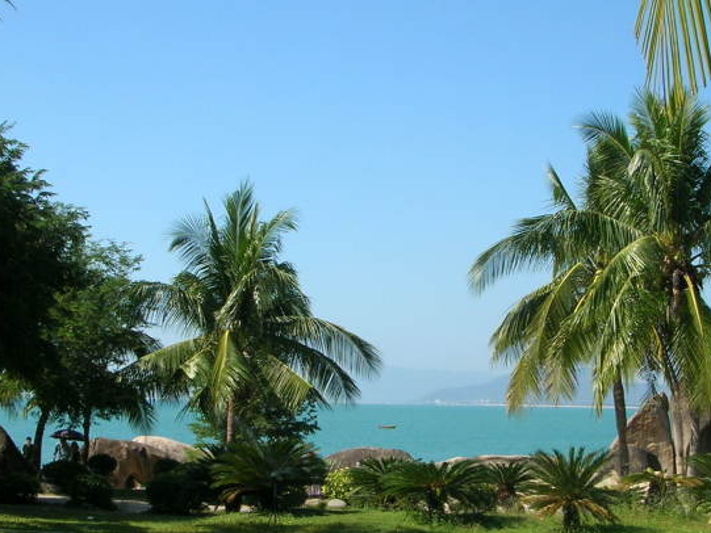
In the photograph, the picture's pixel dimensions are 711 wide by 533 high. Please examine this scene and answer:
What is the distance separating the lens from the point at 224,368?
24.3m

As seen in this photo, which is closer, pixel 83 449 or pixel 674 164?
pixel 674 164

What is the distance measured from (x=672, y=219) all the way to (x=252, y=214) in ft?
37.5

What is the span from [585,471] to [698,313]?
4.50 metres

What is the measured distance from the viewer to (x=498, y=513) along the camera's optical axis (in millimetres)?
17476

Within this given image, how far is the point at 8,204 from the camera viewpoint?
21.1 m

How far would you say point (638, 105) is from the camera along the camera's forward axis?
21.8m

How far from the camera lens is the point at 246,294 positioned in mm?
26122

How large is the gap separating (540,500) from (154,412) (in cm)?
1768

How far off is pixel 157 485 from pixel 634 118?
12281mm

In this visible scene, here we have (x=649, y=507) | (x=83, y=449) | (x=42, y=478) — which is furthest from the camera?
(x=83, y=449)

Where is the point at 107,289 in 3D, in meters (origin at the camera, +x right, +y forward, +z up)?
(-6.86, 29.96, -0.67)

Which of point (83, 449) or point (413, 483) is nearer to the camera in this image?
point (413, 483)

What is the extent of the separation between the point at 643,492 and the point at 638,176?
598 cm

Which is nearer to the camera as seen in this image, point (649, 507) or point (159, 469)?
point (649, 507)

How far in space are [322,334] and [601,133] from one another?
349 inches

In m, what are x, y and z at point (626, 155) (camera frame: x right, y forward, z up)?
(5.63, 21.65, 2.31)

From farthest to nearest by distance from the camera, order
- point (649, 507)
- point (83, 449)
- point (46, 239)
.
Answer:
1. point (83, 449)
2. point (46, 239)
3. point (649, 507)

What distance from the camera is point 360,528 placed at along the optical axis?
16920 millimetres

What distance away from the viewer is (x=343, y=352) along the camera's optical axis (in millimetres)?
26870

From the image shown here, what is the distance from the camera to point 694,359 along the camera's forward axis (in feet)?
61.2

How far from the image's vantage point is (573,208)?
856 inches

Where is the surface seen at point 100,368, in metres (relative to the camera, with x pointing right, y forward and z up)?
(-6.96, 29.48, -2.82)
